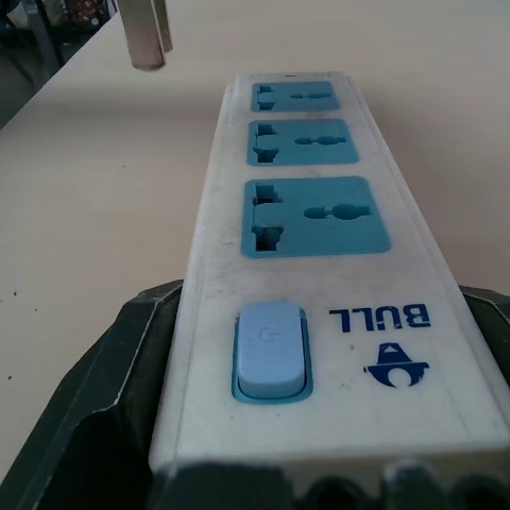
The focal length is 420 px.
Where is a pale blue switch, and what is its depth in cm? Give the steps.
Position in the image: (269, 356)
Edges: (265, 301), (273, 399)
Size in the image = sqrt((273 - 265)**2 + (399 - 301)**2) = 98 px
True size ~ 1.7 cm
Depth = focal length * true size / size in the image = 420 * 1.7 / 98 = 7.3 cm
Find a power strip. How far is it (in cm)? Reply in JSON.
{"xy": [321, 289], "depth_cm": 8.0}
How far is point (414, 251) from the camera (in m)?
0.087
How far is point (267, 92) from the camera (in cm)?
16.6
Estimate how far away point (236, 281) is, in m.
0.082
